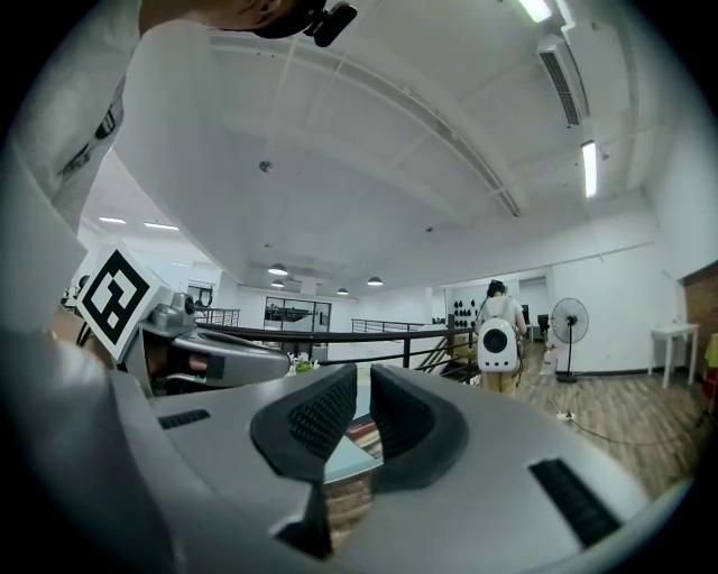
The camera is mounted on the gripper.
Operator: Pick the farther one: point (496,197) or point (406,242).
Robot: Point (406,242).
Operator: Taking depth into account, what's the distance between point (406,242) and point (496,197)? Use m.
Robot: 2.86 meters.
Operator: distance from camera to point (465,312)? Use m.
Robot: 5.74 meters.
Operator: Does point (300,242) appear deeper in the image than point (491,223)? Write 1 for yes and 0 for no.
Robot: 1
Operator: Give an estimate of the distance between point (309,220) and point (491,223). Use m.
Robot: 4.60 meters.
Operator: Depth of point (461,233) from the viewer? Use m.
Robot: 4.15 meters.
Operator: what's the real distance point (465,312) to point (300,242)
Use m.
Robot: 6.38 meters.
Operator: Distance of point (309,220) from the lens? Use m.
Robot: 4.14 meters.
